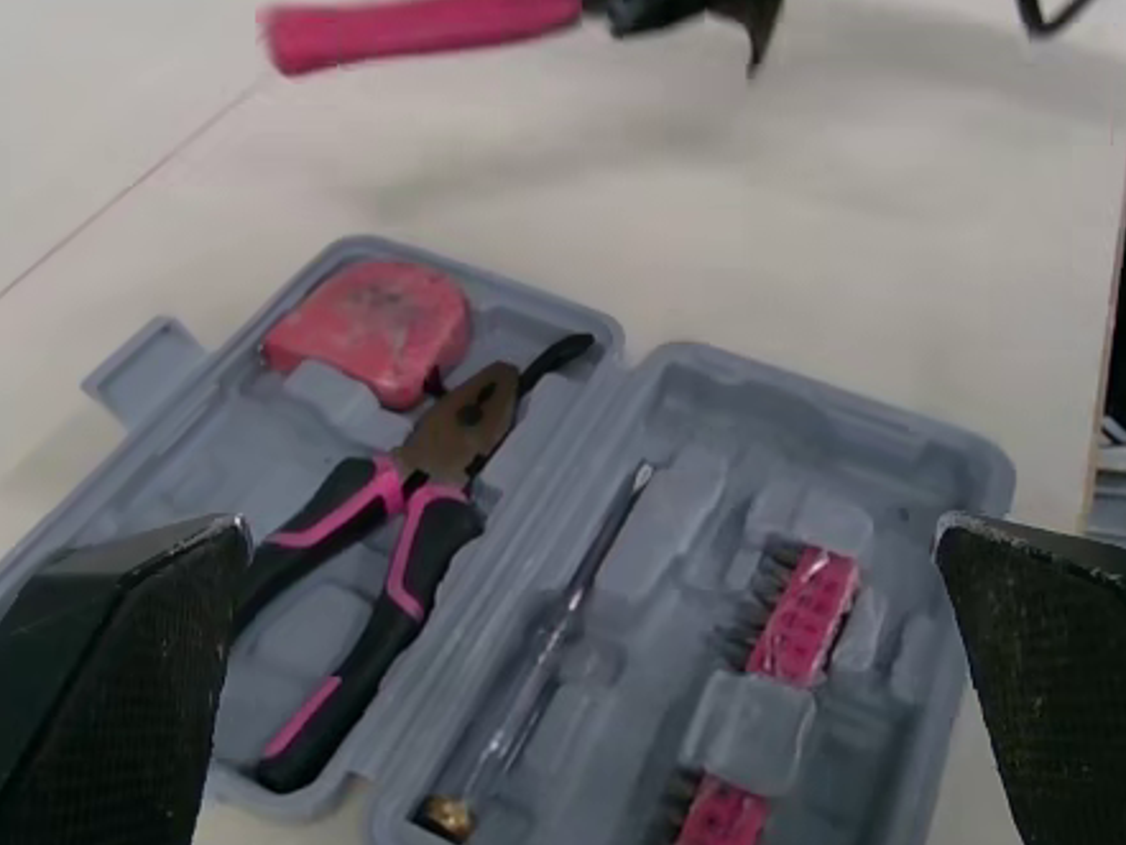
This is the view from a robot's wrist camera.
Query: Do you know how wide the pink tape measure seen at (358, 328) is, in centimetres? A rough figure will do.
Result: ~6 centimetres
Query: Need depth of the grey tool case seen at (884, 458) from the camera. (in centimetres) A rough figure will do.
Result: ~32 centimetres
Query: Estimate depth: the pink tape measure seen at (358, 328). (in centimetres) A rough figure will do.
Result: ~34 centimetres
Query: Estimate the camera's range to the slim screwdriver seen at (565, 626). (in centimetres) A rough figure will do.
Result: ~28 centimetres
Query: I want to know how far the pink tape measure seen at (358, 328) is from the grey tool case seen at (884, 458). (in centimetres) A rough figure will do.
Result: ~18 centimetres
